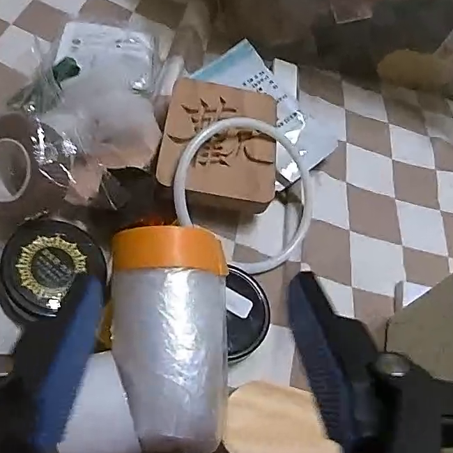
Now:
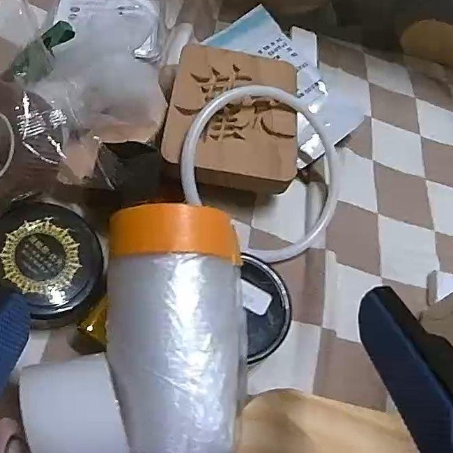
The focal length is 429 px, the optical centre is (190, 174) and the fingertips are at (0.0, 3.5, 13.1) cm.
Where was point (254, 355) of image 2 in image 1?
[236, 352]
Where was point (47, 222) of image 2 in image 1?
[58, 237]
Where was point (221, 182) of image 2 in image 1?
[209, 203]
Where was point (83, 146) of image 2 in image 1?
[90, 171]
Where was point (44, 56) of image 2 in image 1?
[54, 89]
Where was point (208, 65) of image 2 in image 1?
[197, 97]
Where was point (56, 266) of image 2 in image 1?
[66, 275]
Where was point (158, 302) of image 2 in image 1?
[153, 308]
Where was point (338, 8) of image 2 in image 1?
[318, 39]
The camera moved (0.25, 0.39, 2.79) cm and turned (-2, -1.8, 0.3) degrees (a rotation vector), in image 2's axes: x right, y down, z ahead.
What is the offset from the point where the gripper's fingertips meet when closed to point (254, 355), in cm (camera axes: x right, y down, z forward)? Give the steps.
In image 1: (236, 352)
Lens distortion: too large to triangulate
Estimated depth ≈ 15.3 cm
Right of the camera ≈ 2.4 cm
Down from the camera ≈ 6.9 cm
Offset = (right, down, depth) - fingertips = (2.4, 6.9, 15.3) - (0.0, 3.5, 13.1) = (2.4, 3.4, 2.2) cm
Would closing now pinch that exact spot? no
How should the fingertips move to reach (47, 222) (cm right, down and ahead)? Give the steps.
In image 1: (58, 237)
Lens distortion: small
With the camera's turn undone = (58, 237) rotated by (2, 1.8, -0.3) degrees = (73, 222)
Parallax in x = 73 - 47 = 26 px
Pixels from centre = 73 - 190 = -117 px
Depth = (focal length * move right - pixels from centre * move ahead) / parallax = (429 * 0.25 - (-117) * 2.79) / 26 = (107.25 - (-326.43)) / 26 = 433.68 / 26 = 16.7 cm
Right of the camera ≈ -5.8 cm
Down from the camera ≈ 2.0 cm
Offset = (right, down, depth) - fingertips = (-5.8, 2.0, 16.7) - (0.0, 3.5, 13.1) = (-5.8, -1.5, 3.6) cm
Would closing now pinch that exact spot? no
